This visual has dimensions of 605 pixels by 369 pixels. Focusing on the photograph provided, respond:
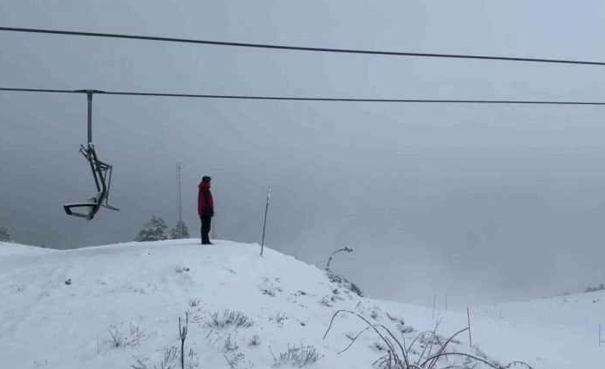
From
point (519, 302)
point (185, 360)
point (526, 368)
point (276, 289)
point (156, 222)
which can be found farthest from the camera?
point (156, 222)

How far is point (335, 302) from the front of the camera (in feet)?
35.8

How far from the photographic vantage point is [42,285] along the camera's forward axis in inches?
353

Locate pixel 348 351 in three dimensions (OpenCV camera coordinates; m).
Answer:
(0.72, 2.61, 7.49)

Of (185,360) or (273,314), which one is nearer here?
(185,360)

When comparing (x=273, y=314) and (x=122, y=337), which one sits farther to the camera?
(x=273, y=314)

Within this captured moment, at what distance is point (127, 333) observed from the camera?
6.75 m

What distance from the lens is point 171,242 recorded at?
14.9 m

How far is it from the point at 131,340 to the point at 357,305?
20.0 feet

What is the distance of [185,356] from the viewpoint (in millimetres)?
6201

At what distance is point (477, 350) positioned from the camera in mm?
10792

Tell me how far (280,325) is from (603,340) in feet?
64.4

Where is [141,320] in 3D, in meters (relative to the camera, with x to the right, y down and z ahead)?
(-2.42, 2.06, 7.23)

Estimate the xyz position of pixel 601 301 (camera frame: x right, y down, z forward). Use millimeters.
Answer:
(19648, 7718, 31511)

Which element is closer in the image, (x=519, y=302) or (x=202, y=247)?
(x=202, y=247)

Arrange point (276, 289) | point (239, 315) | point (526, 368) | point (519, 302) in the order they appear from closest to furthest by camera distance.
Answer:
point (239, 315) < point (276, 289) < point (526, 368) < point (519, 302)

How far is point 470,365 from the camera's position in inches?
345

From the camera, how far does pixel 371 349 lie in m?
7.88

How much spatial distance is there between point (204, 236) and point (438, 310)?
14.0 meters

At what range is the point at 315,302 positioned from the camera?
1038 centimetres

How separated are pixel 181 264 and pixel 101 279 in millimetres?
1637

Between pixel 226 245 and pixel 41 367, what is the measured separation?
8.09m

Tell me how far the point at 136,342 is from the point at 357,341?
3.61 metres
